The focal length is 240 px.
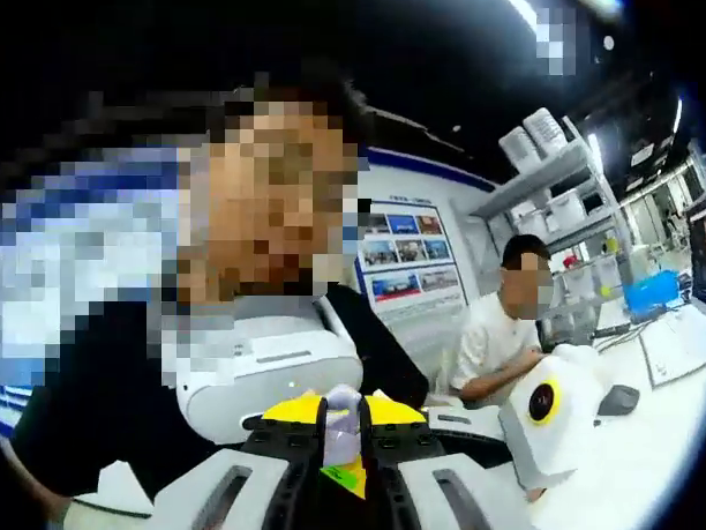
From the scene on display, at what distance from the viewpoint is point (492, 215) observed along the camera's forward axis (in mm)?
2411

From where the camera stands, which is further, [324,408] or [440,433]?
[440,433]

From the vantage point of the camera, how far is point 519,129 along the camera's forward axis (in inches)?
63.02

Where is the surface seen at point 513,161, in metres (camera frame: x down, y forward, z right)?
(-1.005, 1.768, 1.508)

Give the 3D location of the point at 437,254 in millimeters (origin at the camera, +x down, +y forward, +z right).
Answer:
(-96, 2013, 731)

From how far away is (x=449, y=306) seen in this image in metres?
1.876

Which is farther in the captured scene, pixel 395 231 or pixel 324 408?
pixel 395 231

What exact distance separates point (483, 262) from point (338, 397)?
2603mm

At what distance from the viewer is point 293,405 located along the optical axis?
8.8 cm

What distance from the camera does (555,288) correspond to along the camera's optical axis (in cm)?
150.0

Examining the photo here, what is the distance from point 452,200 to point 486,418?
2.646 metres

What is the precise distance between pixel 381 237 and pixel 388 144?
1.051 meters

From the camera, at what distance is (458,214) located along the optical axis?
2.397 meters

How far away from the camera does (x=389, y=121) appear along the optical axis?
7.350 ft

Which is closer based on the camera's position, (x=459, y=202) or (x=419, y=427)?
(x=419, y=427)

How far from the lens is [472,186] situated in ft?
9.214

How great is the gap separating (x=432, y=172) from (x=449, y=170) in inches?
16.03

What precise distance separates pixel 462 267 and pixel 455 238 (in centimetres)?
29.6

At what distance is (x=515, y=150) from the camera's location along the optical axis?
1714mm

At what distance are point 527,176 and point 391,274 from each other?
149.4 centimetres

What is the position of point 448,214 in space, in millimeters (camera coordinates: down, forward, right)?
(-524, 2296, 961)

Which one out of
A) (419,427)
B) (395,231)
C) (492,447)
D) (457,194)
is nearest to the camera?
(419,427)

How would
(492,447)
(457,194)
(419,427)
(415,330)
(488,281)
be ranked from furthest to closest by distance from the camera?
(457,194) > (488,281) > (415,330) > (492,447) > (419,427)
